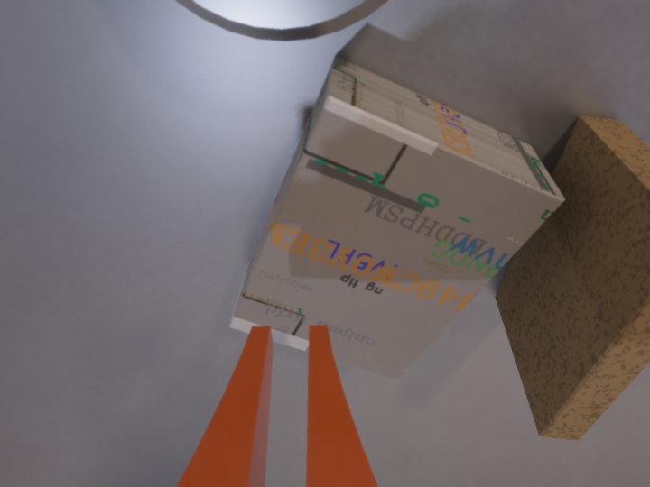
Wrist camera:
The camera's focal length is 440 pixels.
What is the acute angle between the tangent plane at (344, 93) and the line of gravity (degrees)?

0

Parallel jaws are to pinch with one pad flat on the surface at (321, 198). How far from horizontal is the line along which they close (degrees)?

90

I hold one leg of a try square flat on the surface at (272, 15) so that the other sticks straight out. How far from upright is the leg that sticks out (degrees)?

0

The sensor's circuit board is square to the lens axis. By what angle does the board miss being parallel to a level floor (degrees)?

39

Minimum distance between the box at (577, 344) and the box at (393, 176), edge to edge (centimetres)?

1.2

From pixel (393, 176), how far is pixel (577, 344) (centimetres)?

8.0

